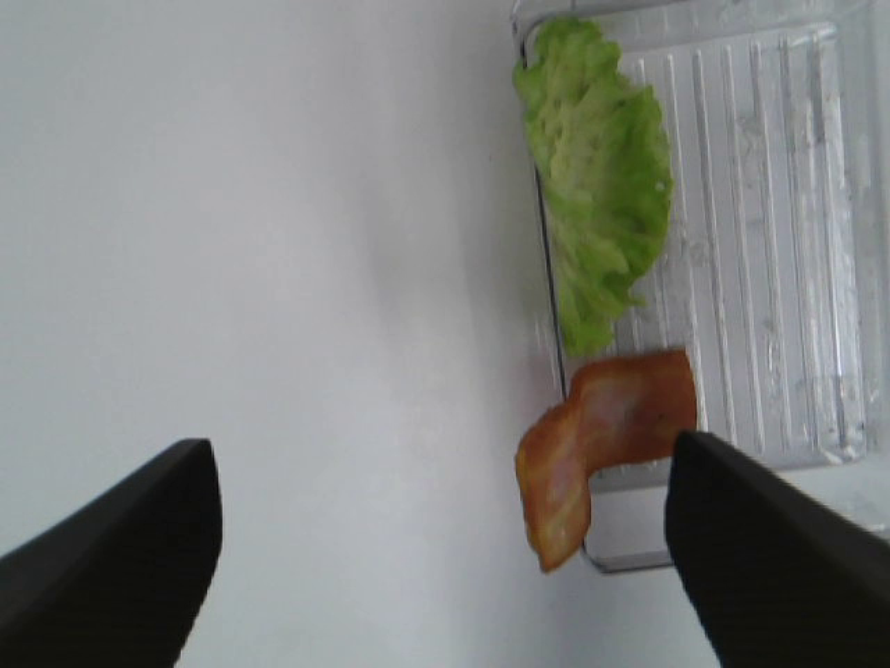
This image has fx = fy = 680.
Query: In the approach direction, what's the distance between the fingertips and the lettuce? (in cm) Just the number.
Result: 15.8
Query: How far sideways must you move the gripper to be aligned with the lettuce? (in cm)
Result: right 6.0
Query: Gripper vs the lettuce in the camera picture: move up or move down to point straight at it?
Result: up
